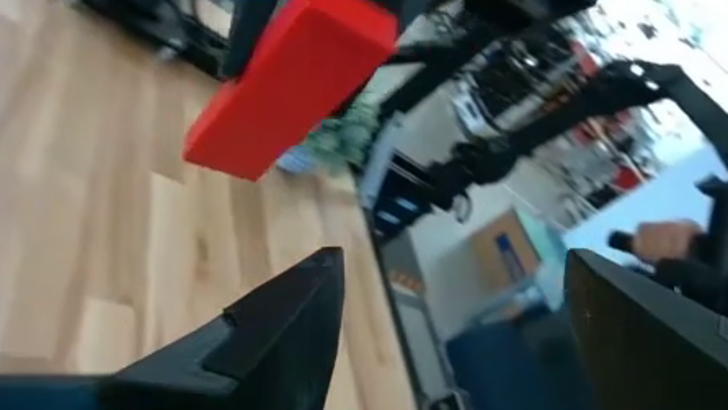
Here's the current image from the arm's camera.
In this image, the depth of the spot at (562,368) is roughly 1.62m.
In this image, the spot at (67,324) is behind the spot at (643,392) by roughly 0.29m.
The nearer to the camera, of the spot at (720,20) and the spot at (528,172), is the spot at (720,20).
